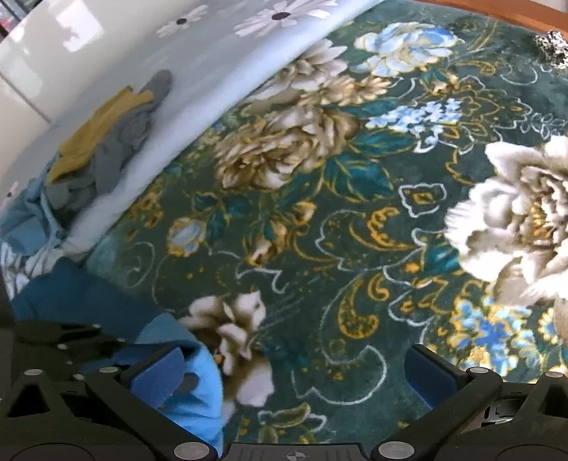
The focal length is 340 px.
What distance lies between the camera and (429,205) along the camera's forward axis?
13.83 inches

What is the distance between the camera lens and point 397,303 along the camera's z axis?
0.314 metres

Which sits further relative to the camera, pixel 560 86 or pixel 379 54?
pixel 379 54

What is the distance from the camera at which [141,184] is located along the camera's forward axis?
1.960 feet

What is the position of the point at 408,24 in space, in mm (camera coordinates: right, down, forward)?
(238, -416, 565)

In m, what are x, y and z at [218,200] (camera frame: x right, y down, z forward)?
(-0.095, -0.045, 0.500)

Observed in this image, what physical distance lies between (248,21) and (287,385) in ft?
2.616

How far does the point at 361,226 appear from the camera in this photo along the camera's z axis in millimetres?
372

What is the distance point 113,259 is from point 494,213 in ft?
1.889

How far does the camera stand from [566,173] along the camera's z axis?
295 millimetres

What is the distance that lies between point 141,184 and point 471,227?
0.538 meters

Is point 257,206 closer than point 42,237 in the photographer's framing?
Yes

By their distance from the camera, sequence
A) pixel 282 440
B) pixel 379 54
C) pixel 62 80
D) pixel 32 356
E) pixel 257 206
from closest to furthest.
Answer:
pixel 32 356 → pixel 282 440 → pixel 257 206 → pixel 379 54 → pixel 62 80

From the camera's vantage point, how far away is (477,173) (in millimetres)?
344

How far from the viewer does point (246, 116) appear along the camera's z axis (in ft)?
1.938

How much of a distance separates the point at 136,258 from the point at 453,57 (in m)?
0.608

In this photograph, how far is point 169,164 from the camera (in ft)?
2.026

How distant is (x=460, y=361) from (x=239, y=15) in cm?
92.6

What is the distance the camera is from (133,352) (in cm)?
25.0

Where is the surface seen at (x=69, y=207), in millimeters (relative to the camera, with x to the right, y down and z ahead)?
(-411, -57, 575)

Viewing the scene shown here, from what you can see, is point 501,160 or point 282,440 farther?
point 501,160

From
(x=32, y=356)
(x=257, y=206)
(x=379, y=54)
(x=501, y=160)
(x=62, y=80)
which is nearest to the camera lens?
(x=32, y=356)

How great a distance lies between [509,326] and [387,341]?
0.388 feet
